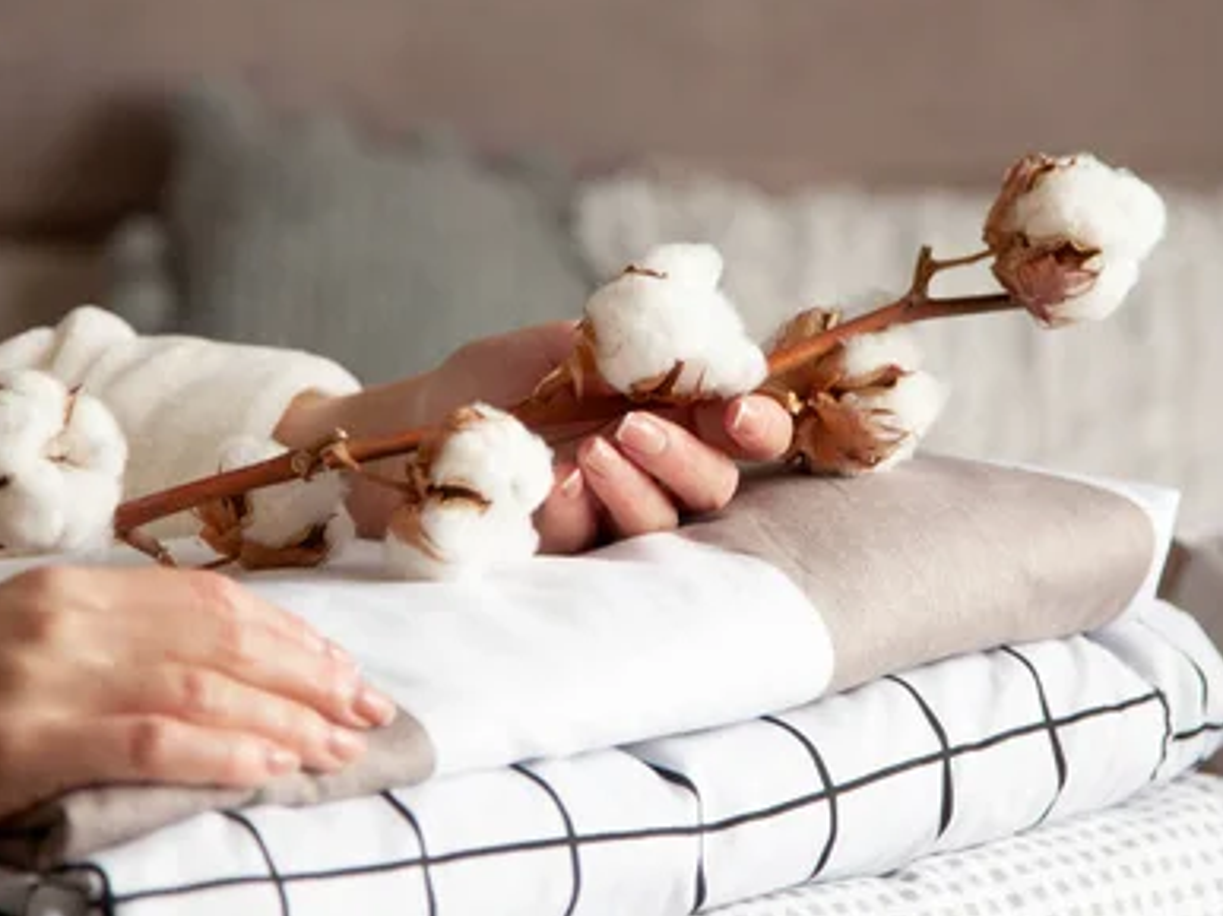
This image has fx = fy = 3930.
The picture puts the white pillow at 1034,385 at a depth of 2.5 meters.
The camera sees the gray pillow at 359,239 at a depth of 2.3 meters.
